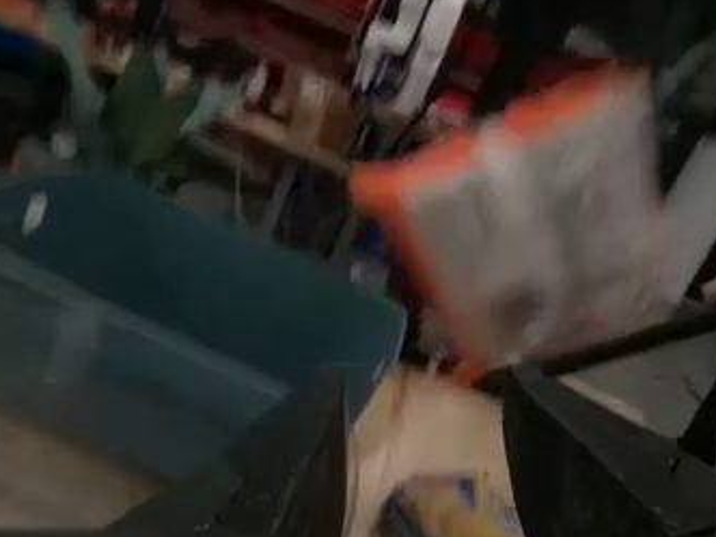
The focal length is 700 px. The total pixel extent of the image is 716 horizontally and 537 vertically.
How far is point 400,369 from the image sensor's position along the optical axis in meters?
0.735

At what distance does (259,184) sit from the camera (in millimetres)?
3412

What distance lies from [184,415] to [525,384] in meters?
0.328

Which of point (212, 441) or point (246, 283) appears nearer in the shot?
point (212, 441)

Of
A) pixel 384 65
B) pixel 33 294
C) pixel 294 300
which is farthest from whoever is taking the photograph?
pixel 384 65

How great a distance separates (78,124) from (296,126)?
231.6 centimetres

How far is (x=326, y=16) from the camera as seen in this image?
376.9 cm

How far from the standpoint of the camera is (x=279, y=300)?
55.5cm

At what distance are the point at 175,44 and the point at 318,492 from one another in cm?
377.0

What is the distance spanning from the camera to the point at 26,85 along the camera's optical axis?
2.916 meters

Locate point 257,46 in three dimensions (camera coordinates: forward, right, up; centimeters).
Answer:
(373.4, -53.1, 117.9)

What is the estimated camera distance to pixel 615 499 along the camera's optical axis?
0.223ft

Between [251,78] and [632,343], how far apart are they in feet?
9.082

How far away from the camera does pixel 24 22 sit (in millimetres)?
2857

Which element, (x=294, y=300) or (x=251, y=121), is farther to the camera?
(x=251, y=121)

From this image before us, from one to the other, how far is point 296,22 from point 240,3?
1.044 feet

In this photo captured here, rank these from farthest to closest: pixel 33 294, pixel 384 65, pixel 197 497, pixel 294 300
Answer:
pixel 384 65 > pixel 294 300 > pixel 33 294 > pixel 197 497

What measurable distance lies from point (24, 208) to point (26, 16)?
2.832 m

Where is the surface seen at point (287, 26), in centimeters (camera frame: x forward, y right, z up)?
(385.9, -38.3, 132.5)

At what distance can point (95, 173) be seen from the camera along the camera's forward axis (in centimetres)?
54.1

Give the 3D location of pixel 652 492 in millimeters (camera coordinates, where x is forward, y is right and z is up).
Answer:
(65, 28, -21)

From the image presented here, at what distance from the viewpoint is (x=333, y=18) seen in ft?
12.366

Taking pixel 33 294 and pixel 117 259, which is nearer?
pixel 33 294
